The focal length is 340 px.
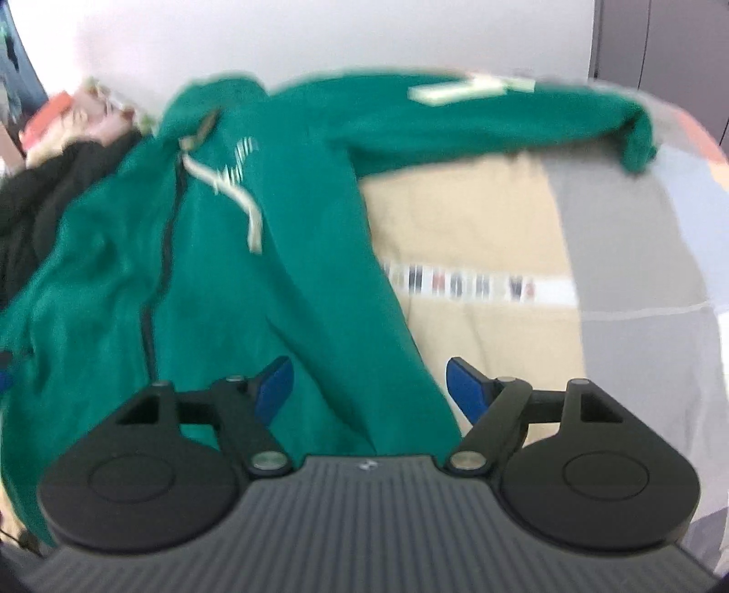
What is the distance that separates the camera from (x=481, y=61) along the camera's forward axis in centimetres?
128.2

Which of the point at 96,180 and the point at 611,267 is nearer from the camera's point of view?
the point at 611,267

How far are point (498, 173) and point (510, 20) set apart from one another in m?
1.422

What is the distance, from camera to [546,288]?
0.236 m

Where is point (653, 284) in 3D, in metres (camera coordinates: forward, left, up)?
(0.209, -0.233, 0.003)

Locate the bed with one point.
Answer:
(501,219)

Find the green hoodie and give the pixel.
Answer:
(228,283)

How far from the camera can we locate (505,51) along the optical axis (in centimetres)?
121.3

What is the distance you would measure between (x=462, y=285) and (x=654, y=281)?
172 millimetres

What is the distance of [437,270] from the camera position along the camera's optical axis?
0.885 feet

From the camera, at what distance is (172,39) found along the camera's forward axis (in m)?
1.157

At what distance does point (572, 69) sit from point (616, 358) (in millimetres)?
1725

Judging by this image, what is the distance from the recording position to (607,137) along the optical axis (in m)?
0.314

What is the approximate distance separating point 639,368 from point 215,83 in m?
0.762

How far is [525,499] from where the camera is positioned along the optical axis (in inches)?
1.77

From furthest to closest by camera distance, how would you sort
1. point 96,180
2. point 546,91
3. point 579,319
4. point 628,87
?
1. point 628,87
2. point 96,180
3. point 546,91
4. point 579,319

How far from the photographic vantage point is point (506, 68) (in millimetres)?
1282

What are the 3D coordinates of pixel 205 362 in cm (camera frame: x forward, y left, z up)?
(24.9, 13.6, -6.1)

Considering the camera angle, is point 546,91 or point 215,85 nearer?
point 546,91
